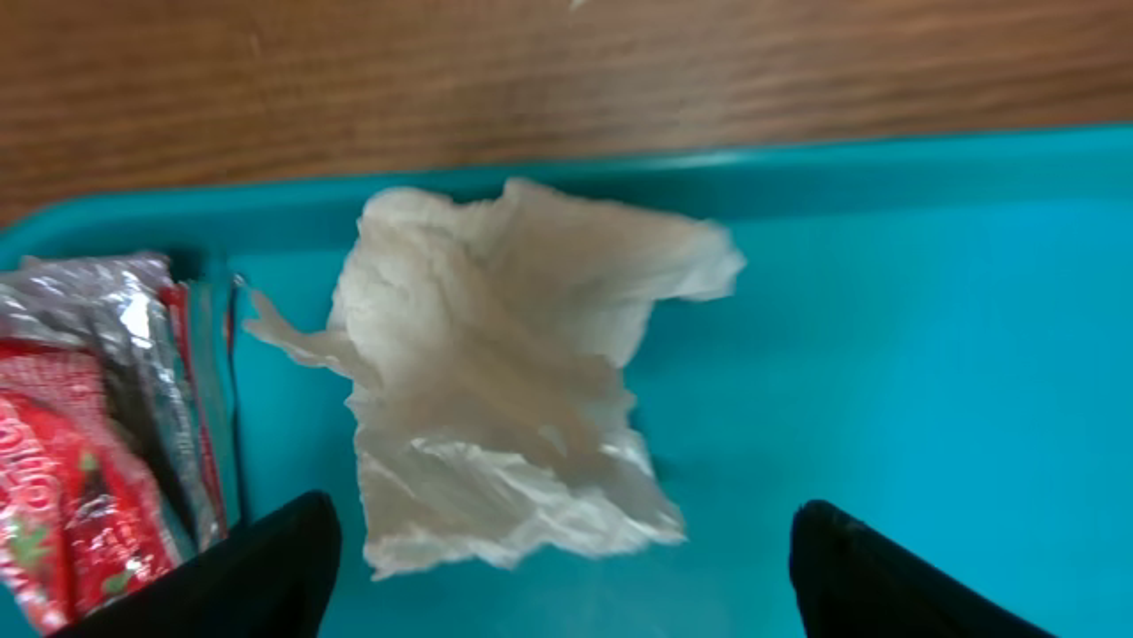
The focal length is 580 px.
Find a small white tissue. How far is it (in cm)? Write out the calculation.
Location: (498, 293)
Opposite edges: (487, 202), (520, 557)
Size in the image = √((520 - 487)² + (557 - 202)²) = 357 px
Real size ≈ 6.1 cm
Distance from the camera = focal length × real size / size in the image = 580 × 6.1 / 357 = 9.9 cm
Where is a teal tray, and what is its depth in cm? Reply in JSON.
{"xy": [898, 383], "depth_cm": 13.0}
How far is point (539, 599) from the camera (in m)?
0.139
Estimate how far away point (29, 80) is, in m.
0.126
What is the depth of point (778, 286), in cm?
12.6
